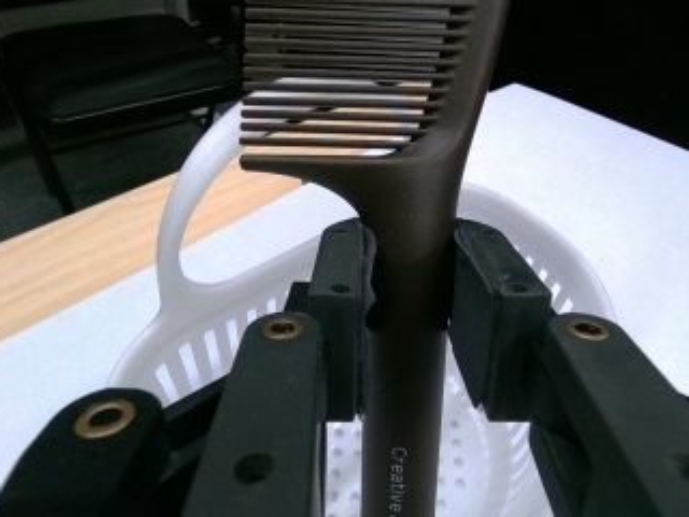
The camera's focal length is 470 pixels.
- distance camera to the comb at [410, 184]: 9.5 centimetres
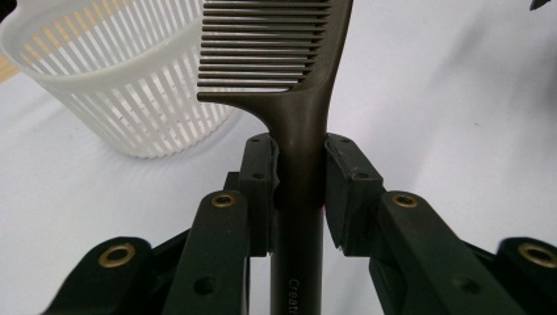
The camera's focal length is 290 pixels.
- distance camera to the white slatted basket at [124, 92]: 15.0 centimetres
